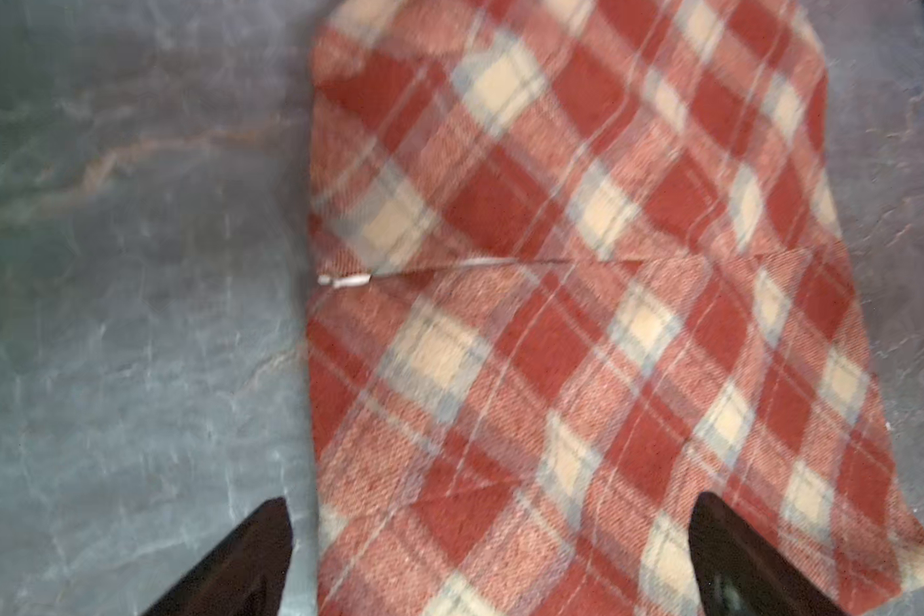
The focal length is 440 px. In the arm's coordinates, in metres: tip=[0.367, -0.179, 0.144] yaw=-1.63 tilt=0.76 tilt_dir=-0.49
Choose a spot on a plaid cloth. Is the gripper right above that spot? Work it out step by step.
Plaid cloth: at (596, 349)
Where the gripper would land: (390, 443)
Offset right in the picture ≈ 0.115 m
Offset up in the picture ≈ 0.041 m
Picture right, in the arm's axes = (cos(yaw), sin(yaw)) = (cos(-1.63), sin(-1.63)) = (-0.059, -0.998)
Picture up, in the arm's axes = (-sin(yaw), cos(yaw)) = (0.998, -0.059)
Move = offset right * picture right + offset up * picture up = 0.115 * (-0.059, -0.998) + 0.041 * (0.998, -0.059) = (0.034, -0.117) m
Target = tip + move = (0.367, -0.179) + (0.034, -0.117) = (0.401, -0.296) m
Distance to move = sqrt(0.034^2 + (-0.117)^2) = 0.122 m
Lined up (within 0.02 m)? 0.122 >= 0.02, so no
